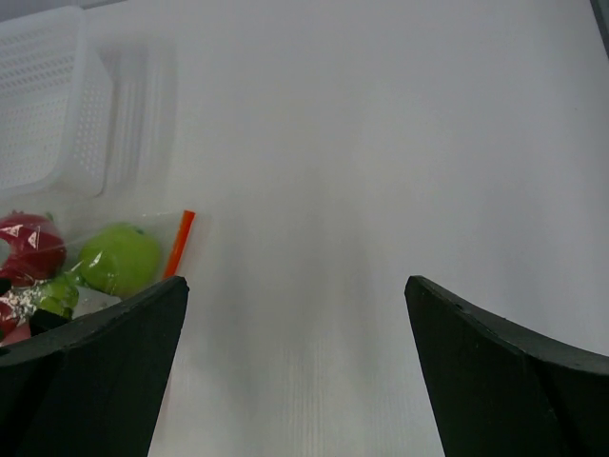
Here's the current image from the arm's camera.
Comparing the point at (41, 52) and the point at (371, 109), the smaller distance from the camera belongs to the point at (371, 109).
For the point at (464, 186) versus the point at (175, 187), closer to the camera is the point at (464, 186).
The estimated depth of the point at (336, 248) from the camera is 41.0 centimetres.
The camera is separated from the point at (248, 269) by 42.5 centimetres.
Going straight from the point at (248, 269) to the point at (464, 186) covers 25.5 centimetres.
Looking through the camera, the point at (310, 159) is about 45.0 centimetres away.
